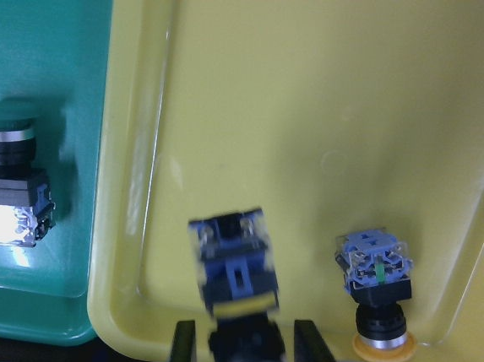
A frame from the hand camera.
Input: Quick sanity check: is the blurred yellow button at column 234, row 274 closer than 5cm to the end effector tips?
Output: Yes
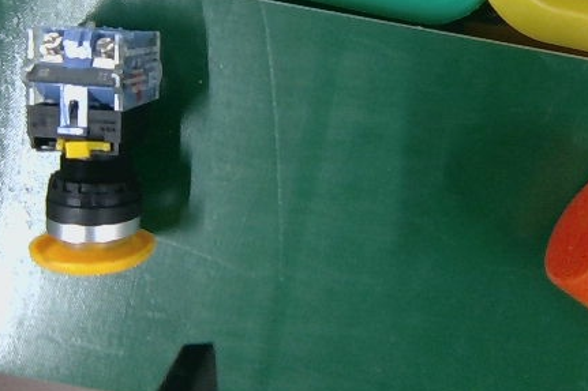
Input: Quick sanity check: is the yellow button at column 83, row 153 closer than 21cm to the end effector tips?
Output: Yes
